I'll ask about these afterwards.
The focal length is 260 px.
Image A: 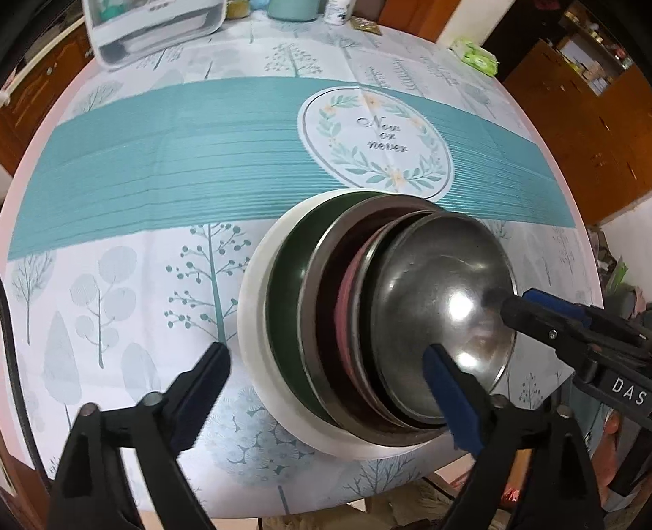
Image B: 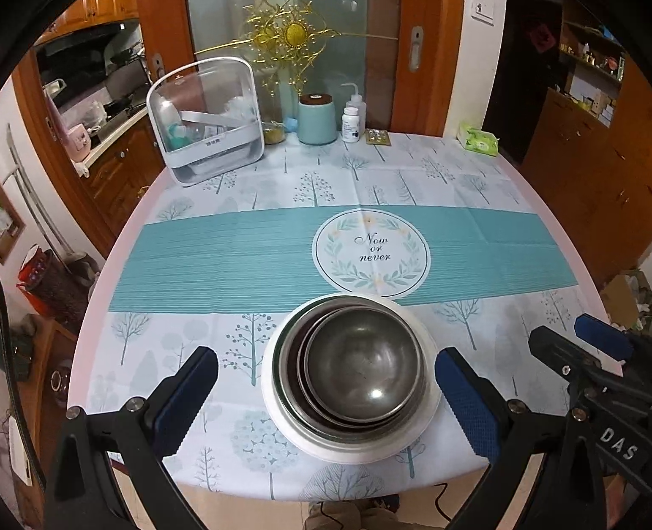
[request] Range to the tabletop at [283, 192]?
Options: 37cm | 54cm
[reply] 54cm
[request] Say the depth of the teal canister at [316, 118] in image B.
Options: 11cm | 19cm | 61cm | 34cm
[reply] 61cm
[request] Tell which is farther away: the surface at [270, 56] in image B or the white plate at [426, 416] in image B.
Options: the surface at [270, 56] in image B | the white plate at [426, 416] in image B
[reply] the surface at [270, 56] in image B
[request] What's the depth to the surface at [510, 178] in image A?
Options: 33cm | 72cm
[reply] 33cm
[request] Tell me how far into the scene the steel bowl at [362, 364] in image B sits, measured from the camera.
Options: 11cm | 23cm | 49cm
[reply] 23cm
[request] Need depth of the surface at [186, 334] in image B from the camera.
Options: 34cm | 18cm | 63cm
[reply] 34cm
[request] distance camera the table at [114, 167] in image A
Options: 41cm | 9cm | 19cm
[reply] 19cm
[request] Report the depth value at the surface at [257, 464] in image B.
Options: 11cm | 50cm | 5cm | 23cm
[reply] 23cm
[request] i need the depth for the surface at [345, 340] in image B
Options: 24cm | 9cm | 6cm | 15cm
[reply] 24cm
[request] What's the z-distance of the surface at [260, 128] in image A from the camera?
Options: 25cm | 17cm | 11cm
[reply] 25cm
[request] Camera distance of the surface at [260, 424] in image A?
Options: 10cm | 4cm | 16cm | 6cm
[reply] 16cm
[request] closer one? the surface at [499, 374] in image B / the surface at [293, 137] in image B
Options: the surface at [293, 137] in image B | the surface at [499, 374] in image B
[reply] the surface at [499, 374] in image B
